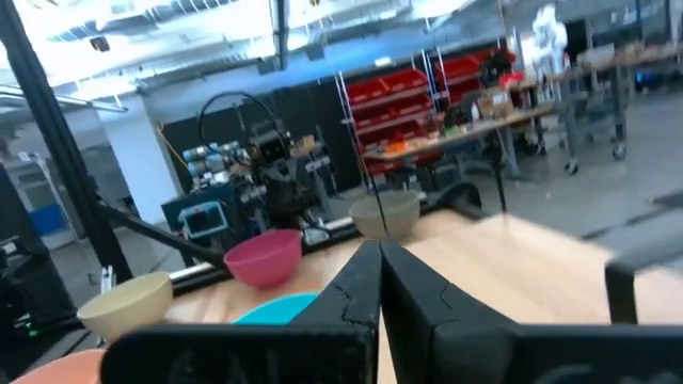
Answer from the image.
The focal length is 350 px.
The blue bowl near 273,314 sideways from the fingers: how far?
1) right by 9.3 centimetres 2) left by 9.3 centimetres
2)
Forward distance along the tool axis, fingertips to the blue bowl near 273,314?
1) 8.3 centimetres 2) 23.7 centimetres 3) 14.0 centimetres 4) 40.2 centimetres
2)
